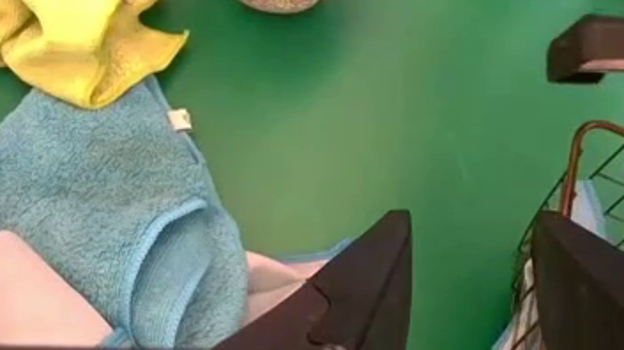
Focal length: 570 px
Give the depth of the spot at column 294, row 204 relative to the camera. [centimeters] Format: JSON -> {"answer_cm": 38.1}
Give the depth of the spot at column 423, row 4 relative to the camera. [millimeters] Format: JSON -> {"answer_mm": 490}
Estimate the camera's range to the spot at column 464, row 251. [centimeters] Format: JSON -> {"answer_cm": 38.5}
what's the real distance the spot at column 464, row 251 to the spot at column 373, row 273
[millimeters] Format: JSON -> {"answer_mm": 325}
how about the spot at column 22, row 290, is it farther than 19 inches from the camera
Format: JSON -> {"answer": false}
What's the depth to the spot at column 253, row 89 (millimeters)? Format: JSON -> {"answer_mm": 415}
